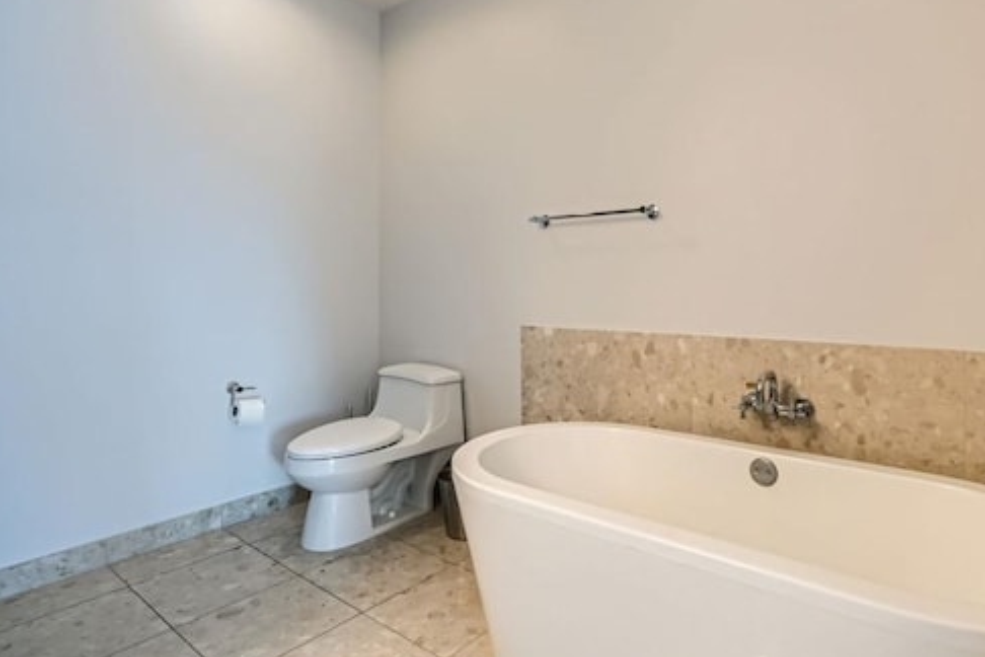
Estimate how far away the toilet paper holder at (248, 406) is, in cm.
225.8
